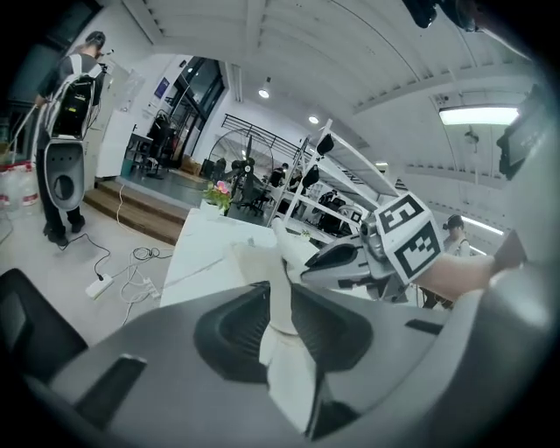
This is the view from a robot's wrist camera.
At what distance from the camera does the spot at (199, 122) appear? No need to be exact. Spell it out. Four hundred forty-five centimetres
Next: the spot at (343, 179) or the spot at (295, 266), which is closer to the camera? The spot at (295, 266)
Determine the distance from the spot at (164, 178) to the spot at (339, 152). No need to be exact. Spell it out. Three hundred seventy-four centimetres
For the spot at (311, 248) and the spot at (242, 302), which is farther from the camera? The spot at (311, 248)
